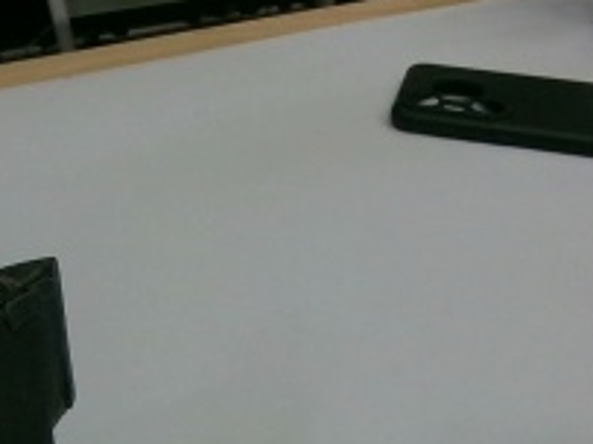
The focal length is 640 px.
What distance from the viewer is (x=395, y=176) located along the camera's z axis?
0.309m

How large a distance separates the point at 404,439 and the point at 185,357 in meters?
0.079

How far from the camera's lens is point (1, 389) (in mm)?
74

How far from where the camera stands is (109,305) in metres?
0.238

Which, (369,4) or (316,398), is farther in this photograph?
(369,4)

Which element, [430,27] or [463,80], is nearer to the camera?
[463,80]

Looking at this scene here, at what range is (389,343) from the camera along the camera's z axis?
0.721 feet

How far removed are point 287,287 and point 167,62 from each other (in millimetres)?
240

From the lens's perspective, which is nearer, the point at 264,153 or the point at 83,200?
the point at 83,200

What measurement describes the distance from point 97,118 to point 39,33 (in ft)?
4.995

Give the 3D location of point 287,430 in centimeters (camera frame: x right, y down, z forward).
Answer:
(-0.3, 6.4, 19.0)

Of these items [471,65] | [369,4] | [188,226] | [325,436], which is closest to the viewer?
[325,436]

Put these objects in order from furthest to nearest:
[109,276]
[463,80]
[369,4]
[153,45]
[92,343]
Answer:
[369,4] → [153,45] → [463,80] → [109,276] → [92,343]

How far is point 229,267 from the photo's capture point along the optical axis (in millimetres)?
255

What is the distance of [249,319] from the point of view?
23.0cm

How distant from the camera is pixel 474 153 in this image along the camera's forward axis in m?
0.326

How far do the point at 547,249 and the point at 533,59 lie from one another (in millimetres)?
214

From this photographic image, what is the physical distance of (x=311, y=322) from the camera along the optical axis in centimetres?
22.9

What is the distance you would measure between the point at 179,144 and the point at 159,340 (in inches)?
5.55

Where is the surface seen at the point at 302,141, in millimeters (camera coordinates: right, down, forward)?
(3, -42, 337)

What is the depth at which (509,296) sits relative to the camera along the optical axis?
0.238 meters

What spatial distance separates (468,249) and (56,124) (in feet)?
0.770

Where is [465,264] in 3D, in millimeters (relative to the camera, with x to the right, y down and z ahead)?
(69, 17, 254)
